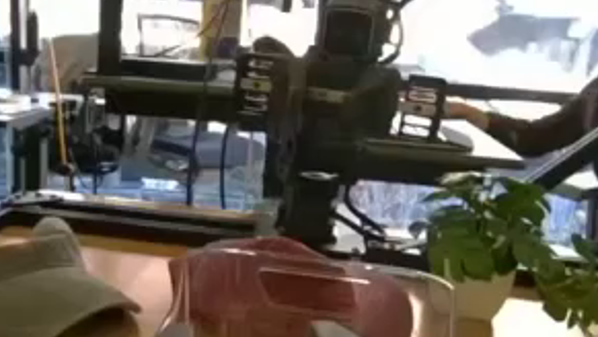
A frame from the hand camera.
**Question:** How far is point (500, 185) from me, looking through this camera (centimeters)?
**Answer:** about 64.7 cm

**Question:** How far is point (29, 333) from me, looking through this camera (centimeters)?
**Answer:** about 46.8 cm

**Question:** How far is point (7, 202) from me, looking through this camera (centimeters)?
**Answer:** about 79.9 cm

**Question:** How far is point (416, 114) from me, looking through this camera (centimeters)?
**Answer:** about 60.5 cm

